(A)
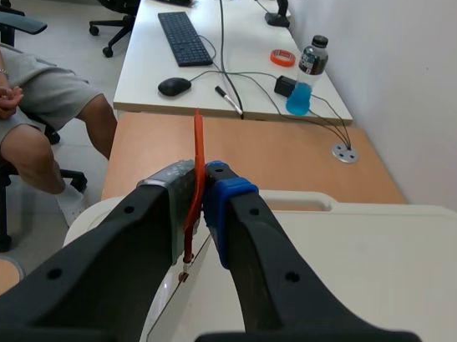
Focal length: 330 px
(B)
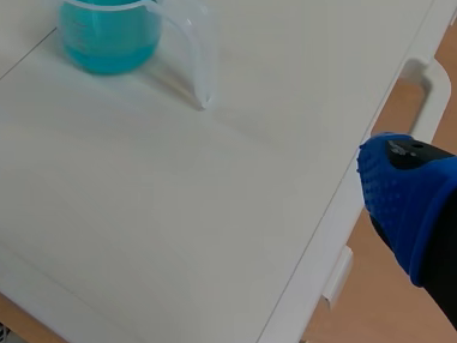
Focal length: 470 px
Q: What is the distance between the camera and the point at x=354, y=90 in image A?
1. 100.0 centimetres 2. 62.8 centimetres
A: 1
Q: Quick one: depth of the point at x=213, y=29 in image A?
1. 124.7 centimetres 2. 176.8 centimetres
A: 1
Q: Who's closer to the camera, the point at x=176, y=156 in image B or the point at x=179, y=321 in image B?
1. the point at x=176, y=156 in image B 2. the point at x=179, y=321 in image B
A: 2
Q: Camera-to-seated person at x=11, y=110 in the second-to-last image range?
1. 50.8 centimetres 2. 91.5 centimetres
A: 2
